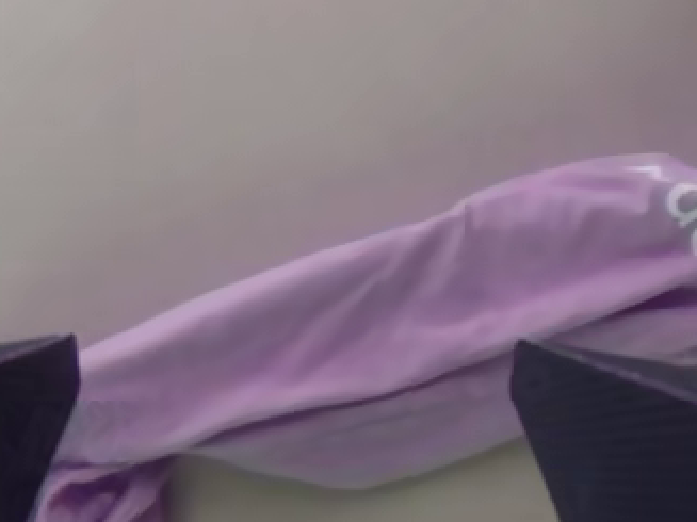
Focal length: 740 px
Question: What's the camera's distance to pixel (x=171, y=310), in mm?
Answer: Its depth is about 324 mm.

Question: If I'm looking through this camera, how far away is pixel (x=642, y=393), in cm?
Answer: It's about 7.9 cm away.

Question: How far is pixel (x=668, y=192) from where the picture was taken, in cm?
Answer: Its depth is about 33.1 cm.

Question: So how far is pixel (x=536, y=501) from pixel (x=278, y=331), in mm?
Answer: The distance is about 148 mm.

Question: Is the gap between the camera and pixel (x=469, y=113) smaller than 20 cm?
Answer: Nope

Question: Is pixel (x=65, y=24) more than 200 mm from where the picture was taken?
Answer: Yep

